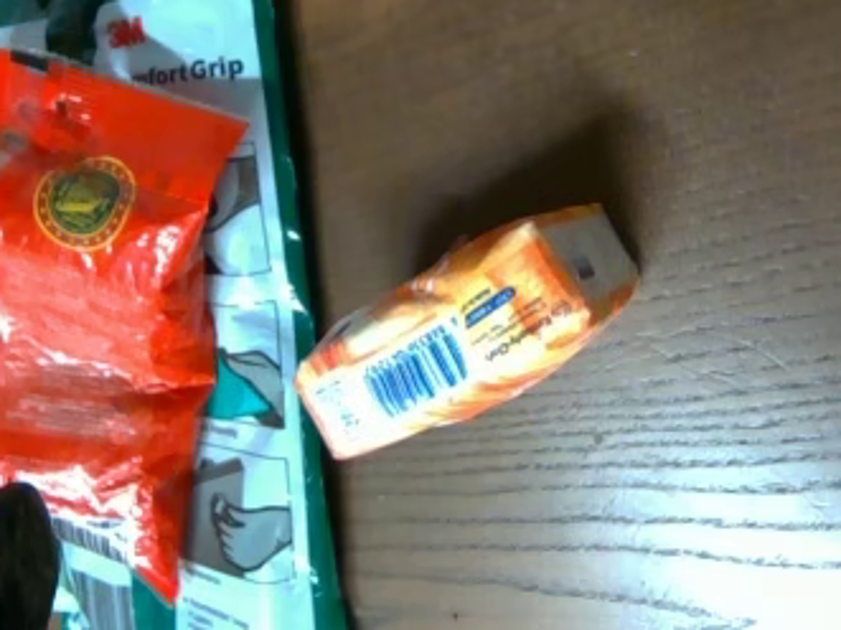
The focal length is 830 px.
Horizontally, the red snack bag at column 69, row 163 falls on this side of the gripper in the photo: left
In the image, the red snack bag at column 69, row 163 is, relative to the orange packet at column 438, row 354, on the left.
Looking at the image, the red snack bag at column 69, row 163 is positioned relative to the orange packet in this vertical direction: up.
